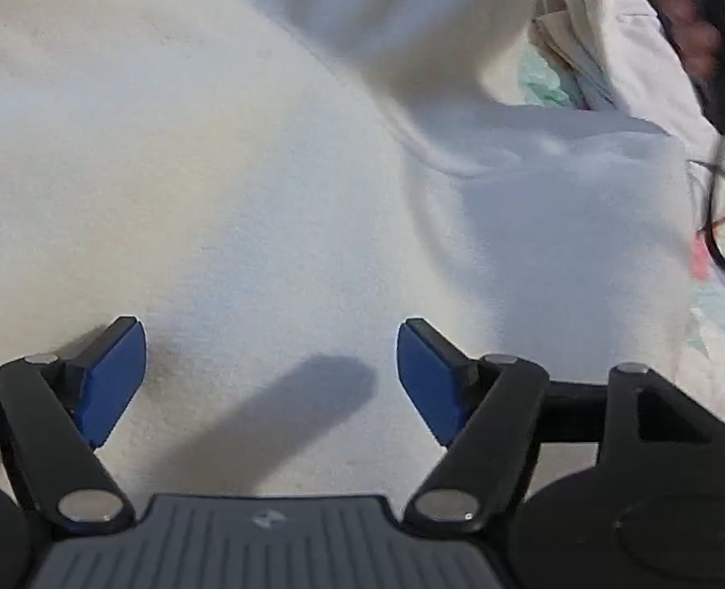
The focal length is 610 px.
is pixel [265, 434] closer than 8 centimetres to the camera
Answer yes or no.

No

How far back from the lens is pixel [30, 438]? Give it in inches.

2.9 inches

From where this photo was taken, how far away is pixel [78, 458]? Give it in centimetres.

7.2 centimetres

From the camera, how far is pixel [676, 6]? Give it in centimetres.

24.3 centimetres

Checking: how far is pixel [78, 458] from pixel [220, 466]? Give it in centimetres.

7.1 centimetres

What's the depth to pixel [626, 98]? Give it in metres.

0.387 metres

